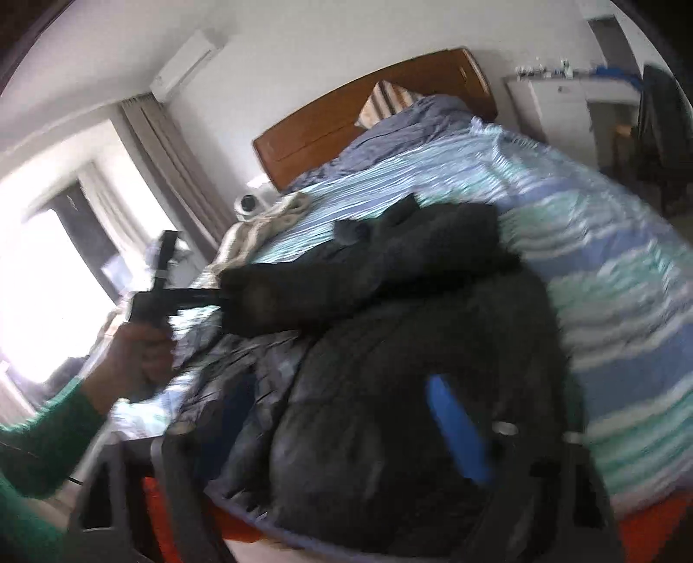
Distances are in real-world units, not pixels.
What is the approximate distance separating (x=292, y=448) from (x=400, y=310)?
0.536 ft

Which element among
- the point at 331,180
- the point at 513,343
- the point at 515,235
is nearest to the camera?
the point at 513,343

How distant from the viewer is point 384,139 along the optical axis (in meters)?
1.298

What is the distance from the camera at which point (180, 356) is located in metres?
0.500

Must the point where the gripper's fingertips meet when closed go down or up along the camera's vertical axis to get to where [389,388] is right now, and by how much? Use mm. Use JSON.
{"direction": "down", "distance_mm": 30}

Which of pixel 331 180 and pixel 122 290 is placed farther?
pixel 122 290

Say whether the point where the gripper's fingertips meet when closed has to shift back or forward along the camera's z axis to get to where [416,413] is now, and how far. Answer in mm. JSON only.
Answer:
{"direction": "forward", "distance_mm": 34}

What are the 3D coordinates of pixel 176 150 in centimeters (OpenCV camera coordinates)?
(-155.1, -139.4, 183.8)

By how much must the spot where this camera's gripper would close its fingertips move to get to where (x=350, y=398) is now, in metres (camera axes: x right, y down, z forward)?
(0.005, 0.041, 0.068)

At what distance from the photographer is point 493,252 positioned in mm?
262

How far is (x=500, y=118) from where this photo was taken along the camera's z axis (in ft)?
4.179

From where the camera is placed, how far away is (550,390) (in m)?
0.119

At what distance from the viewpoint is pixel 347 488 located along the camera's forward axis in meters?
0.146

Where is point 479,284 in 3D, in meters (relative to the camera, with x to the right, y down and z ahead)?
(0.138, -0.015, 0.244)

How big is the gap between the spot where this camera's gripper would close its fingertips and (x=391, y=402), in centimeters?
7.1

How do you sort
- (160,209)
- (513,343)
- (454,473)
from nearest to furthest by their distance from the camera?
(454,473) < (513,343) < (160,209)

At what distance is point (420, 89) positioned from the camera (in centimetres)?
123.1

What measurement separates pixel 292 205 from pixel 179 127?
2010mm

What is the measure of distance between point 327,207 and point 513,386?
37.44 inches

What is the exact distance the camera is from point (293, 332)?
331 millimetres

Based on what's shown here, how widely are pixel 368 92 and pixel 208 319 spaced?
165.3 centimetres

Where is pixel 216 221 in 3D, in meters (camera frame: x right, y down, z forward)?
(-1.174, -0.728, 2.224)

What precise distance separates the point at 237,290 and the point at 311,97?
186.4 cm

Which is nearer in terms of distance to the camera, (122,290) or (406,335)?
(406,335)

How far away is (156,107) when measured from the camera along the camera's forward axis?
158.5cm

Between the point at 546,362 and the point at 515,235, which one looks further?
the point at 515,235

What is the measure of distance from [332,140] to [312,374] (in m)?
1.786
